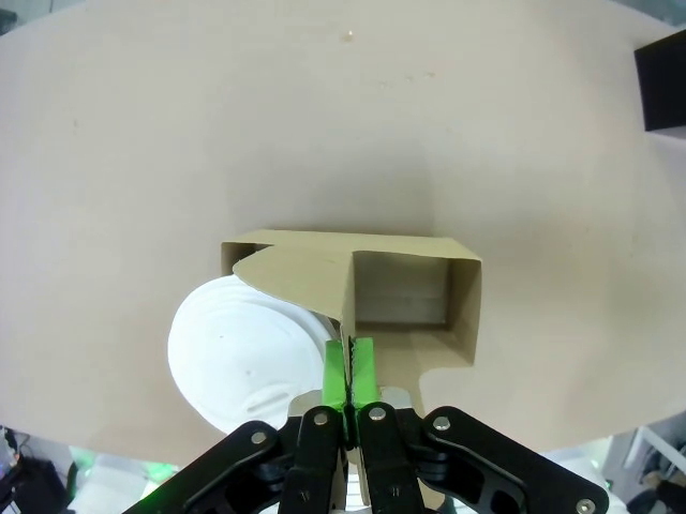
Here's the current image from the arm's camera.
Query: Is pixel (655, 364) less than 950 millimetres out from the lens? Yes or no?
Result: Yes
Query: What is the distance between the camera and pixel (400, 70)? (in millimeters) No need to be exact. Spell it out.
Result: Three hundred fifty-five millimetres
Query: which is deeper pixel (384, 428) or pixel (495, 129)
Result: Pixel (495, 129)
